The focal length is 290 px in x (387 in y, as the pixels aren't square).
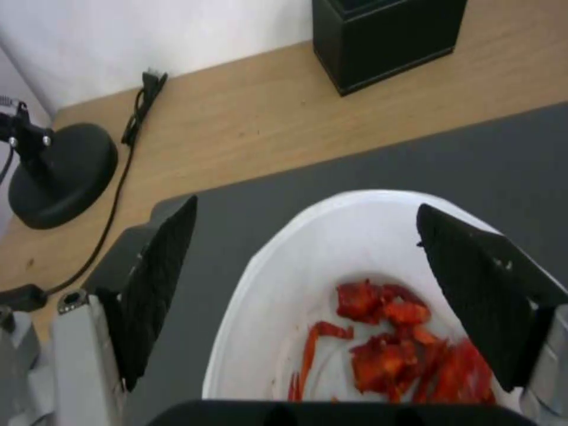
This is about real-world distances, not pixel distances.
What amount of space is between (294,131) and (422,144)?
0.556 ft

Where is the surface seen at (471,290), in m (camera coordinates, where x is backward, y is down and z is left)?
(-0.093, 0.019, -0.062)

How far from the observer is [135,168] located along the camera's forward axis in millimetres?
430

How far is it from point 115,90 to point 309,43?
365 millimetres

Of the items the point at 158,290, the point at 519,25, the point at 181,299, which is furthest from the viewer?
the point at 519,25

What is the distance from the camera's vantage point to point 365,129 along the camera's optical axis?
1.290 ft

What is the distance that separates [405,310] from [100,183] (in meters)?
0.41

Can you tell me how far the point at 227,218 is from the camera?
14.00 inches

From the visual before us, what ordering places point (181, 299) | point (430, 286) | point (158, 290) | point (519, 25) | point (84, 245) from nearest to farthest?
1. point (158, 290)
2. point (430, 286)
3. point (181, 299)
4. point (84, 245)
5. point (519, 25)

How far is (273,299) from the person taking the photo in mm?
217

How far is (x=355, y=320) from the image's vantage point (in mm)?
257

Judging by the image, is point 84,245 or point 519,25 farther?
point 519,25

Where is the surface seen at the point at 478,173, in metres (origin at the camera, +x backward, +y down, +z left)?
(-0.326, -0.034, -0.222)

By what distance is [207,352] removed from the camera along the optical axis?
0.931 feet

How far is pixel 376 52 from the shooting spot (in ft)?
1.32

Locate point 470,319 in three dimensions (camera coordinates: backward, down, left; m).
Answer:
(-0.095, 0.027, -0.062)

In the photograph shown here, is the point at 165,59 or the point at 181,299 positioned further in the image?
the point at 165,59

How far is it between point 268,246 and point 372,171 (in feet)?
0.62

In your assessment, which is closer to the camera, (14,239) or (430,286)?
(430,286)

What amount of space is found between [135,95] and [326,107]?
347mm

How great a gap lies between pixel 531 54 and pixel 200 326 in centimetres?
53.4

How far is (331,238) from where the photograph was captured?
22.9 centimetres

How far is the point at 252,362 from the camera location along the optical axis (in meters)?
0.20
